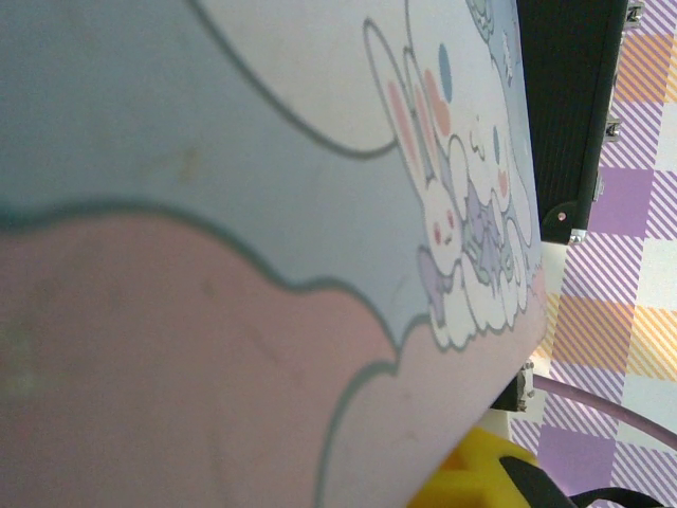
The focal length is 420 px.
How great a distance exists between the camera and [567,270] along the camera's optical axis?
1.810ft

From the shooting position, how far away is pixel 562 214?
0.352 meters

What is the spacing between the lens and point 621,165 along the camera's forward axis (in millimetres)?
540

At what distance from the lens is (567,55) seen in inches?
13.43

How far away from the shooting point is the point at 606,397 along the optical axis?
0.531 m

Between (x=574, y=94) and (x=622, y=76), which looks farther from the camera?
(x=622, y=76)

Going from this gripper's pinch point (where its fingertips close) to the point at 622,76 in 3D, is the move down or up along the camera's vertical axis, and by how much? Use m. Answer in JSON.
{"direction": "up", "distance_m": 0.272}

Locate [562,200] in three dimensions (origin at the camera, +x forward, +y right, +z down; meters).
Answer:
(0.352, 0.196, -0.047)

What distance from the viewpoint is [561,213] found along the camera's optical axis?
35.2 centimetres

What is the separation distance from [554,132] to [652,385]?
38.3 centimetres

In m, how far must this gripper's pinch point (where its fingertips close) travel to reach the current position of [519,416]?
0.556

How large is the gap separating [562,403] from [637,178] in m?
0.311

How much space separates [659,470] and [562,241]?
1.230 ft

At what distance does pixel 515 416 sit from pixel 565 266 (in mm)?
213

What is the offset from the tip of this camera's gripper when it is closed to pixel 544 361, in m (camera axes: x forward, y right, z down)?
(0.461, 0.284, 0.107)

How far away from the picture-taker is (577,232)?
1.157ft

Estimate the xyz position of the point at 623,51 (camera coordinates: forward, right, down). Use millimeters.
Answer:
(546, 387, -271)

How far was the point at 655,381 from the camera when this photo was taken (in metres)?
0.518

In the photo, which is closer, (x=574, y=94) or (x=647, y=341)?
(x=574, y=94)

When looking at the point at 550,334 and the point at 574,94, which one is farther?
the point at 550,334

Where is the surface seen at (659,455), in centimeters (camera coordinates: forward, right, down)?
(51.1, 40.6, 24.8)

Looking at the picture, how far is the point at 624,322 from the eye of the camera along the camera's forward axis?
53.0 cm

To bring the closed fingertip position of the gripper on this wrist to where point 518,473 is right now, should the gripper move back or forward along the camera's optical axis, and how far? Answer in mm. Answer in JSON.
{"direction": "back", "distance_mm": 34}

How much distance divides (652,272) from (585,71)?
1.062ft
